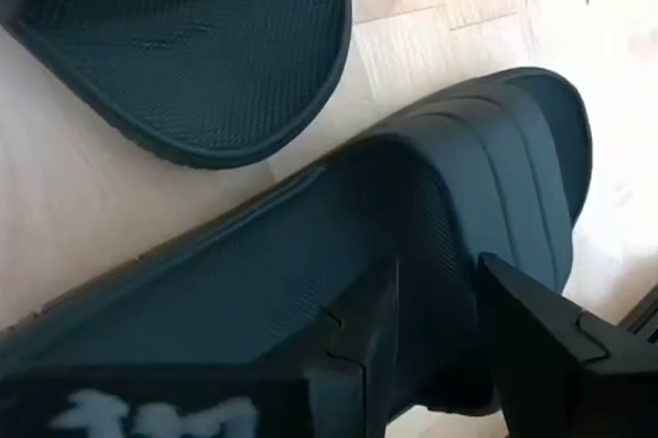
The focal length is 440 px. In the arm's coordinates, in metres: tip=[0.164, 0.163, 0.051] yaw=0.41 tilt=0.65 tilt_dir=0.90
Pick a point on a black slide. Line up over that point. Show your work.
Black slide: pixel (459, 182)
Going straight down, the gripper lands at: (414, 265)
Error right in the picture ≈ 0.006 m
Error up in the picture ≈ 0.022 m
Picture right, in the arm's axes = (cos(yaw), sin(yaw)) = (cos(0.41), sin(0.41)) = (0.917, 0.399)
Picture up, in the arm's axes = (-sin(yaw), cos(yaw)) = (-0.399, 0.917)
Move = error right × picture right + error up × picture up = 0.006 × (0.917, 0.399) + 0.022 × (-0.399, 0.917) = (-0.003, 0.023) m
New position = tip + move = (0.164, 0.163) + (-0.003, 0.023) = (0.161, 0.186) m
Distance to move = √((-0.003)² + 0.023²) = 0.023 m
Lined up to begin with (within 0.02 m)? 0.023 ≥ 0.02, so no
